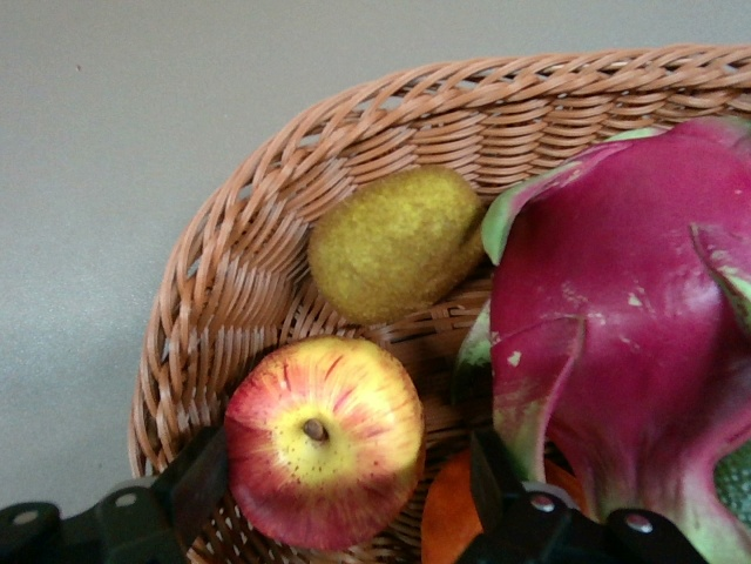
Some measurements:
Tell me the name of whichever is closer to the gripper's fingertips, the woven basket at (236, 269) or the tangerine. the tangerine
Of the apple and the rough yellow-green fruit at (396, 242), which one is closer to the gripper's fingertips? the apple
